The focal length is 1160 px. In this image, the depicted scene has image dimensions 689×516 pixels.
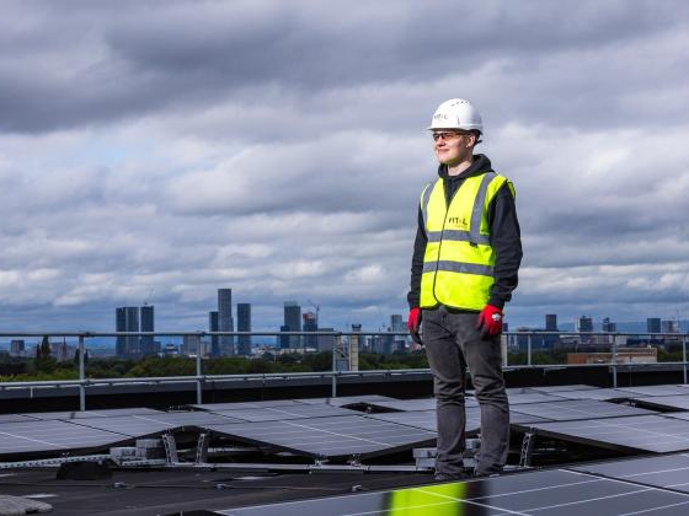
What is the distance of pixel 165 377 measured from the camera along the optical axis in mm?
11620

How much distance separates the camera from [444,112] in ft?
18.8

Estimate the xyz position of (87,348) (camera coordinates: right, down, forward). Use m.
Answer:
(-2.52, 0.89, 11.35)

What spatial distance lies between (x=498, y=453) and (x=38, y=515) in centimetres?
217

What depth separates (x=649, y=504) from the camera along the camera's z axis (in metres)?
3.92

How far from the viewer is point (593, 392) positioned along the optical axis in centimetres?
1219

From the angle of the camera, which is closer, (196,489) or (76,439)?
(196,489)

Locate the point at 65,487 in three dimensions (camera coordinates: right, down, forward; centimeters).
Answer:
(-149, 123, 617)

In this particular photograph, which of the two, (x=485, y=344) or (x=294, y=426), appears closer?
(x=485, y=344)

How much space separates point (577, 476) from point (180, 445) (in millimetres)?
4603

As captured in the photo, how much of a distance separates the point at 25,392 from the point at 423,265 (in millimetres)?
7784

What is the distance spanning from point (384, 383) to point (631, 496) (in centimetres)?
1153

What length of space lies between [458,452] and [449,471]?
101mm

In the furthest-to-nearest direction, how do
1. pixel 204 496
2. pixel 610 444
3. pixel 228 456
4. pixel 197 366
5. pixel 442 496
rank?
pixel 197 366, pixel 228 456, pixel 610 444, pixel 204 496, pixel 442 496

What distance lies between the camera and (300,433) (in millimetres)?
7583

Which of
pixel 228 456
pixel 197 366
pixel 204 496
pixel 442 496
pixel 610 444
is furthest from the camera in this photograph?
pixel 197 366

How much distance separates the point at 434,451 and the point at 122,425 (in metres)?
2.76

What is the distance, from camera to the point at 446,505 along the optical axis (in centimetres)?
382

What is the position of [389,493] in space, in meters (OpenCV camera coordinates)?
(0.16, 0.83, 4.08)

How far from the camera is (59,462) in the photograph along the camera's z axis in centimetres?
652

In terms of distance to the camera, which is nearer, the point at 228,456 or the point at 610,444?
the point at 610,444

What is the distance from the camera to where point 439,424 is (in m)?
5.78

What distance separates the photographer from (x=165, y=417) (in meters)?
8.96
